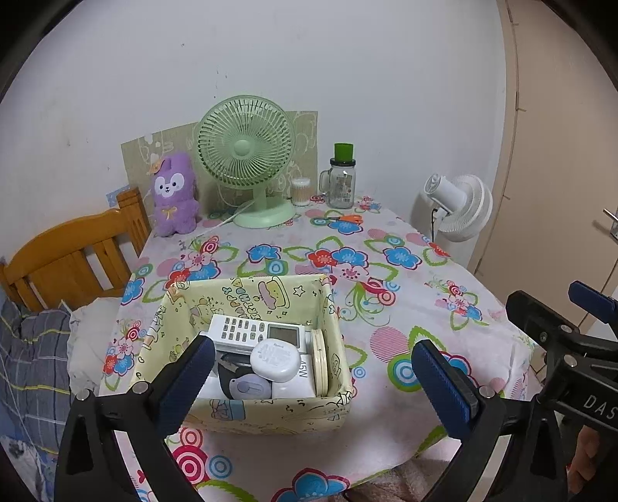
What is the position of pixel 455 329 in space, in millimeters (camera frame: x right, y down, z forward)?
(226, 93, 314)

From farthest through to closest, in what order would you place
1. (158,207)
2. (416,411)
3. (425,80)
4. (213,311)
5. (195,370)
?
(425,80), (158,207), (213,311), (416,411), (195,370)

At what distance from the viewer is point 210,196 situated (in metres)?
0.646

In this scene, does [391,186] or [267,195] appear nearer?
[267,195]

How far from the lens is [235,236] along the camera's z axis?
21.54 inches

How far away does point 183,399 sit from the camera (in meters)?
0.073

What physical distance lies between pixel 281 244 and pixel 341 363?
0.367 meters

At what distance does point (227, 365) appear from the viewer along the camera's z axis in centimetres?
24.7

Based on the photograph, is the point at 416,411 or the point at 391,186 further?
the point at 391,186

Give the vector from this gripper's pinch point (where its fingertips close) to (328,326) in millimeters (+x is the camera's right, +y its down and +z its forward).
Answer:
(17, 21, 99)

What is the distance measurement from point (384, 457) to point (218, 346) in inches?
8.94

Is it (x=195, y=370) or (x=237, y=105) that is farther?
(x=237, y=105)

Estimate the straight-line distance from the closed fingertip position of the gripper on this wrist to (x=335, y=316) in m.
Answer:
0.097

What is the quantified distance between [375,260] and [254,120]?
1.228 ft

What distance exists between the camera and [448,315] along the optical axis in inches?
13.20

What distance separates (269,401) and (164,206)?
56.9 cm

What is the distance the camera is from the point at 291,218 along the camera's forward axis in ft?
2.015

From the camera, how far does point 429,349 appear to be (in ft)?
0.308

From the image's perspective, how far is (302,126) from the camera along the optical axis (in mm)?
617

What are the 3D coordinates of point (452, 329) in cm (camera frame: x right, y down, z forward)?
(22.0, 9.2, 31.6)

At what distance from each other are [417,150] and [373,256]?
1.991 feet

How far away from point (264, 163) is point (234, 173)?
68mm

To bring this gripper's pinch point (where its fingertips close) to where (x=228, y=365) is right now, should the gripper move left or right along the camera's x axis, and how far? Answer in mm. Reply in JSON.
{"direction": "left", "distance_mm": 95}

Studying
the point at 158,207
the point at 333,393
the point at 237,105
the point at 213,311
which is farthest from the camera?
the point at 158,207

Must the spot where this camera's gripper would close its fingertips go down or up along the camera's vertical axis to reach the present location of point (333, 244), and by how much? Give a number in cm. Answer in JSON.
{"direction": "up", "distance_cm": 9.0}

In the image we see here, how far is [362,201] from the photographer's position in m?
0.714

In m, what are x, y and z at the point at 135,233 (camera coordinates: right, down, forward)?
(-0.527, -0.111, 0.564)
